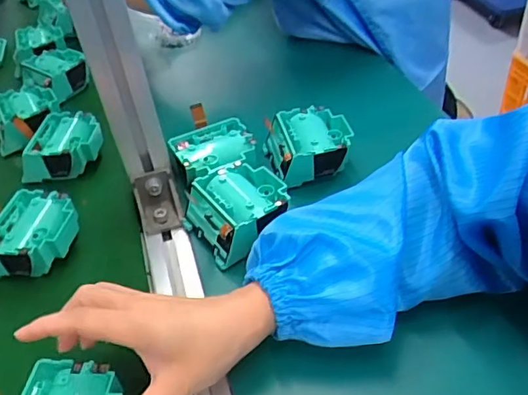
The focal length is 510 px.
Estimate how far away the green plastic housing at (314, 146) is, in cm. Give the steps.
Edges: (263, 148), (349, 148)
Actual size ~ 8.4 cm
Size in pixels = 349 - 263 = 86 px
Distance = focal length * actual size / size in pixels = 510 * 8.4 / 86 = 49.8 cm
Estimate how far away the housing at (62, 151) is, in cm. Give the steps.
Edges: (24, 147), (101, 147)
Actual size ~ 8.2 cm
Size in pixels = 101 - 24 = 77 px
Distance = focal length * actual size / size in pixels = 510 * 8.2 / 77 = 54.3 cm
